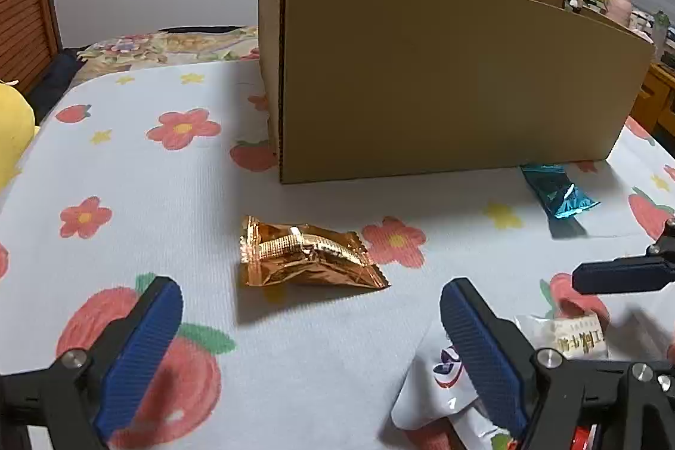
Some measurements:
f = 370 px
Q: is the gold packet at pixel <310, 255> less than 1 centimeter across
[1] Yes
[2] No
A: [2]
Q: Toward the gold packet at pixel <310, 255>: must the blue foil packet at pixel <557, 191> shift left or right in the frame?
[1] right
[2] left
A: [2]
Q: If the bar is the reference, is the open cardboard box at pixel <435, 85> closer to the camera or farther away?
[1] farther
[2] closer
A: [1]
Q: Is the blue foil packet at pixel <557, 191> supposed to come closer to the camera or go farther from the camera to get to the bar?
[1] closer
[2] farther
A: [1]
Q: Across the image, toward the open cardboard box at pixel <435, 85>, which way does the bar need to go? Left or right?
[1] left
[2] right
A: [1]
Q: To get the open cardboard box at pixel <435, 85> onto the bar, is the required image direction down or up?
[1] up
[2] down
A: [2]
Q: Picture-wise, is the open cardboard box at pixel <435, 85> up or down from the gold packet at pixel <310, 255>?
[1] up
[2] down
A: [1]
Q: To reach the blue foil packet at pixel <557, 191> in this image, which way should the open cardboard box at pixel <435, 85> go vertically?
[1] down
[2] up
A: [1]
